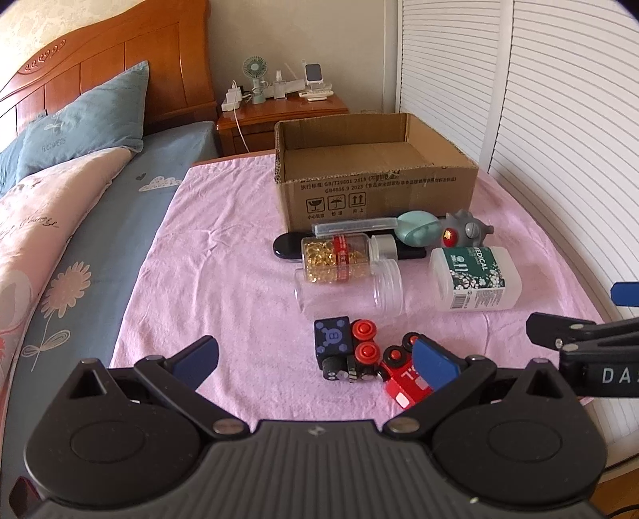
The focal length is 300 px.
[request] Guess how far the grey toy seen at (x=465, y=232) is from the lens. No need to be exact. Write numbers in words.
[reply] twenty-nine centimetres
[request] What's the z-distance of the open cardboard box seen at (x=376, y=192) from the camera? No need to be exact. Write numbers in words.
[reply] thirty-three centimetres
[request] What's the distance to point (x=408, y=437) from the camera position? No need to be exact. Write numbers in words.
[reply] five centimetres
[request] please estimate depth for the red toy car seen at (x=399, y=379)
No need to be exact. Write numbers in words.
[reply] twenty centimetres
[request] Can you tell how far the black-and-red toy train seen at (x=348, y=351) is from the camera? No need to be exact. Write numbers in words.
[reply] twenty-two centimetres
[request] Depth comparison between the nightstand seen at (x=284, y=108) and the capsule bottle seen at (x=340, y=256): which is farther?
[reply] the nightstand
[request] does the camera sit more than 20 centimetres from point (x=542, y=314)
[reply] no
